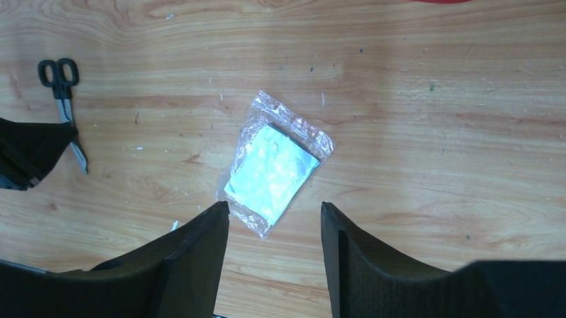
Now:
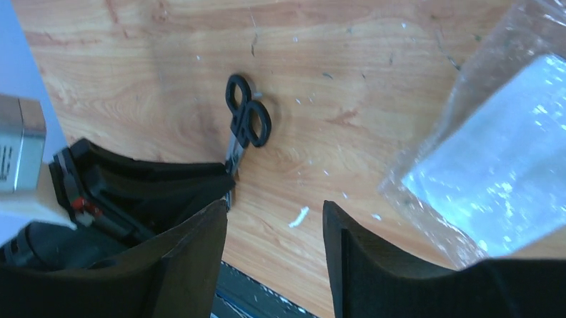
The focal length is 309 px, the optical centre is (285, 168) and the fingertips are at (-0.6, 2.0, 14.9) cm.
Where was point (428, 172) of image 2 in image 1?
[234, 182]
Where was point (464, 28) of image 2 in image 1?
[239, 113]
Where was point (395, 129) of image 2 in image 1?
[219, 162]
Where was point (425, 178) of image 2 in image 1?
[234, 185]
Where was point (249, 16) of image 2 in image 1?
[133, 102]
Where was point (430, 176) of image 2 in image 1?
[236, 184]
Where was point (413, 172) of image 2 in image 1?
[228, 183]
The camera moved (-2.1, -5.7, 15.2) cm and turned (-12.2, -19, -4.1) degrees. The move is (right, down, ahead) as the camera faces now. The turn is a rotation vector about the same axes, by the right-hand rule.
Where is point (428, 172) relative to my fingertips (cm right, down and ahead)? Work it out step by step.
Same point in image 1: (234, 182)
Lens distortion: small
Corrected for the turn = (234, 182) rotated by (12.2, 19, 4.1) degrees = (339, 115)
Disparity in x = 339 - 428 = -89 px
Pixels from centre = 339 - 285 = 54 px
Depth = (focal length · move right - pixels from centre · move ahead) / disparity = (309 · (-2.1) - 54 · 15.2) / (-89) = (-648.9 - 820.8) / (-89) = -1469.7 / (-89) = 16.5 cm
Right of the camera = (x - centre x) · depth / focal length = (428 - 285) · 16.5 / 309 = 7.6 cm
Down from the camera = (y - centre y) · depth / focal length = (172 - 168) · 16.5 / 309 = 0.2 cm
From the fingertips = (right, down, depth) - fingertips = (7.6, 0.2, 16.5) - (-0.6, 2.0, 14.9) = (8.2, -1.8, 1.6) cm
Would the fingertips close on that exact spot? no
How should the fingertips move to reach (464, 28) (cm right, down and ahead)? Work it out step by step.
Same point in image 1: (239, 113)
Lens distortion: small
Corrected for the turn = (239, 113) rotated by (12.2, 19, 4.1) degrees = (350, 40)
Disparity in x = 350 - 464 = -114 px
Pixels from centre = 350 - 285 = 65 px
Depth = (focal length · move right - pixels from centre · move ahead) / disparity = (309 · (-2.1) - 65 · 15.2) / (-114) = (-648.9 - 988) / (-114) = -1636.9 / (-114) = 14.4 cm
Right of the camera = (x - centre x) · depth / focal length = (464 - 285) · 14.4 / 309 = 8.3 cm
Down from the camera = (y - centre y) · depth / focal length = (28 - 168) · 14.4 / 309 = -6.5 cm
From the fingertips = (right, down, depth) - fingertips = (8.3, -6.5, 14.4) - (-0.6, 2.0, 14.9) = (8.9, -8.5, -0.5) cm
Would the fingertips close on that exact spot? no
